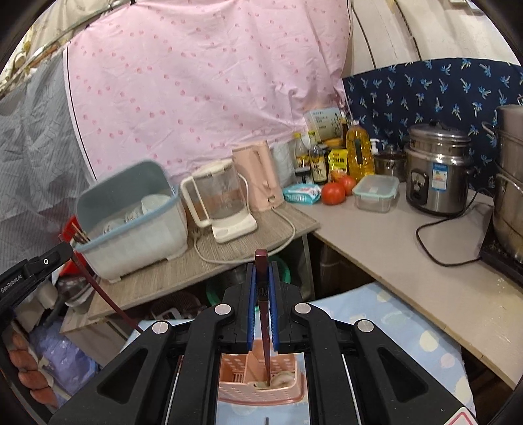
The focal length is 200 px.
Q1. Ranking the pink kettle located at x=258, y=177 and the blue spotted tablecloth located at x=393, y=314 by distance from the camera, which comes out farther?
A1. The pink kettle

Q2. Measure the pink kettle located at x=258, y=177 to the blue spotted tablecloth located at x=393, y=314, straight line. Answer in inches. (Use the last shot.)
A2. Approx. 22 in

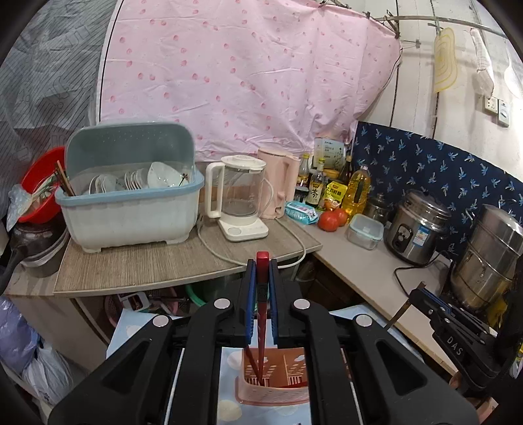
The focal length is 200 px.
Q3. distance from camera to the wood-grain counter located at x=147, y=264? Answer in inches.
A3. Approx. 17 in

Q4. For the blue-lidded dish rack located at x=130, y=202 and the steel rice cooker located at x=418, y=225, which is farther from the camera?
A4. The steel rice cooker

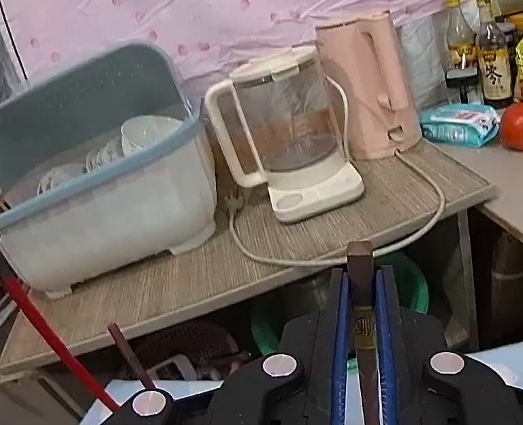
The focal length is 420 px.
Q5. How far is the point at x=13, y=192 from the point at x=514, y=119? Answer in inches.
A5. Approx. 36 in

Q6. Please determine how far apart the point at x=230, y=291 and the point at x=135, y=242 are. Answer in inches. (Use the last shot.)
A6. Approx. 7 in

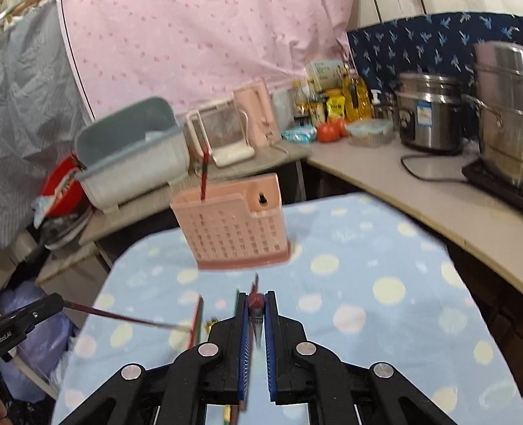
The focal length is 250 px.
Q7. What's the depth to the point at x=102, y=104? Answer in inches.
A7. Approx. 31 in

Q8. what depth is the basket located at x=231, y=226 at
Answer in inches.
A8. Approx. 16 in

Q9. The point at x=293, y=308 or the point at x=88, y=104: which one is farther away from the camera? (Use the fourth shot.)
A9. The point at x=88, y=104

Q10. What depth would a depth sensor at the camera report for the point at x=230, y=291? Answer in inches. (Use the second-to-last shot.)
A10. Approx. 21 in

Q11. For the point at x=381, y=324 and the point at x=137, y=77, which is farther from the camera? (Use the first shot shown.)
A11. The point at x=137, y=77

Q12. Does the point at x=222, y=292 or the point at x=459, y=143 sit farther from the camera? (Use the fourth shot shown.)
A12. The point at x=459, y=143

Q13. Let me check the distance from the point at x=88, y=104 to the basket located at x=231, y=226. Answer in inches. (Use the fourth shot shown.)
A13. Approx. 35 in

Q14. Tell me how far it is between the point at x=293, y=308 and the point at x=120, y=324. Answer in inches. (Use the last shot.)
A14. Approx. 13 in

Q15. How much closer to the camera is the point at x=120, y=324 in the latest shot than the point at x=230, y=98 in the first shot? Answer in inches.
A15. 13 in

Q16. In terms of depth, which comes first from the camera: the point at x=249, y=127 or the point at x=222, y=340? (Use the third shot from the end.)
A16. The point at x=222, y=340

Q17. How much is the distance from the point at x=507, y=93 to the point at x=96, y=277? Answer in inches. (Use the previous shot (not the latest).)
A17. Approx. 34 in

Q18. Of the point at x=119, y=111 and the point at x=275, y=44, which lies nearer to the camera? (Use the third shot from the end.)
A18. The point at x=119, y=111

